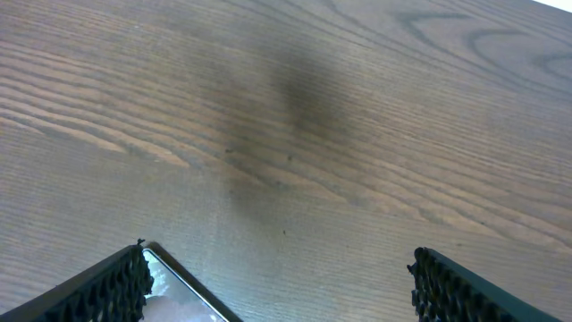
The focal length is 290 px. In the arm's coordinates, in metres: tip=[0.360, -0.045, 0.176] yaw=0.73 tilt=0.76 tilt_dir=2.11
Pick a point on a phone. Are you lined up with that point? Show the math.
Phone: at (181, 300)
Going straight down, the gripper lands at: (251, 252)
Error right in the picture ≈ -0.058 m
Error up in the picture ≈ -0.041 m
Picture right, in the arm's axes = (cos(yaw), sin(yaw)) = (cos(0.73), sin(0.73)) = (0.745, 0.667)
Picture up, in the arm's axes = (-sin(yaw), cos(yaw)) = (-0.667, 0.745)
Move = error right × picture right + error up × picture up = -0.058 × (0.745, 0.667) + (-0.041) × (-0.667, 0.745) = (-0.016, -0.069) m
Target = tip + move = (0.360, -0.045) + (-0.016, -0.069) = (0.344, -0.114) m
Length of the move = √((-0.016)² + (-0.069)²) = 0.071 m
Lined up (within 0.02 m)? 0.071 ≥ 0.02, so no
